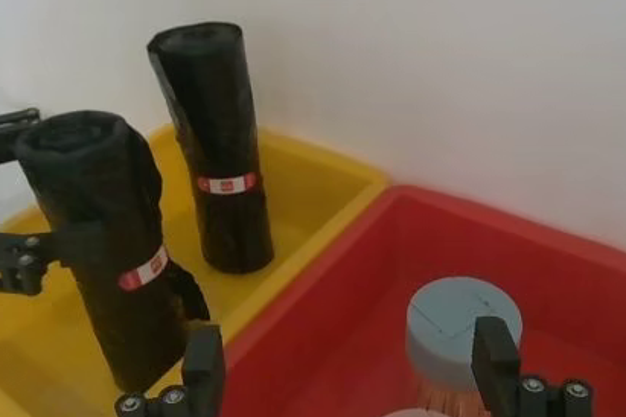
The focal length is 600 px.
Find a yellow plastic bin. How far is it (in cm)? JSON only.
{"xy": [17, 359], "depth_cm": 34.7}
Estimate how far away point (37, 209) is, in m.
0.358
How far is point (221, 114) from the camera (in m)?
0.309
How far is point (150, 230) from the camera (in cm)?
27.2
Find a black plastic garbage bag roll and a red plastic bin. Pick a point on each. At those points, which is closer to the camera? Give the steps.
Black plastic garbage bag roll: pixel (195, 60), depth: about 28.7 cm
Red plastic bin: pixel (317, 367), depth: about 32.2 cm
Compare the depths: 28.7 < 32.2
Answer: black plastic garbage bag roll
